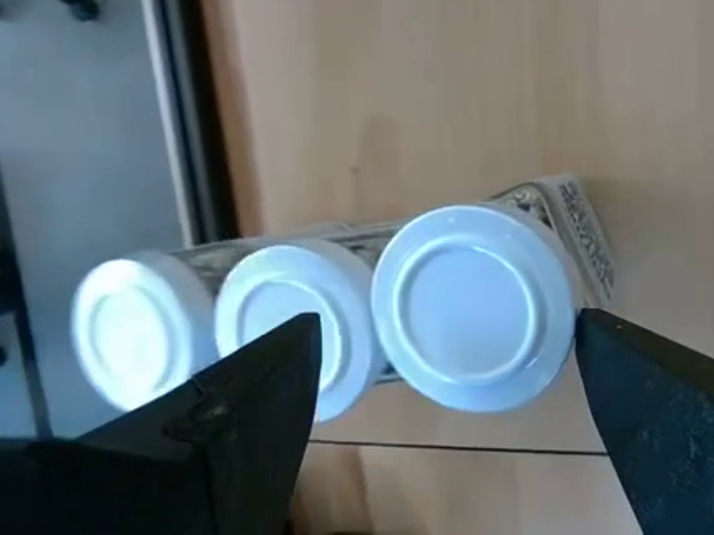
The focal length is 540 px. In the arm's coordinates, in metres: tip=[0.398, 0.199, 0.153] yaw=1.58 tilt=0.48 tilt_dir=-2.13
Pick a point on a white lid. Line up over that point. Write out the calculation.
White lid: at (297, 277)
Spot straight below the gripper: (459, 329)
Gap right in the image ≈ -0.038 m
Gap up in the image ≈ 0.008 m
Image right, in the arm's axes = (cos(yaw), sin(yaw)) = (cos(1.58), sin(1.58)) = (-0.009, 1.000)
Image up, in the arm's axes = (-sin(yaw), cos(yaw)) = (-1.000, -0.009)
Move = gap right · image right + gap up · image up = -0.038 · (-0.009, 1.000) + 0.008 · (-1.000, -0.009) = (-0.008, -0.038) m
Goal = tip + move = (0.398, 0.199) + (-0.008, -0.038) = (0.390, 0.161) m
Length of the move = √((-0.008)² + (-0.038)²) = 0.039 m
Already lined up (within 0.02 m)? 0.039 ≥ 0.02, so no
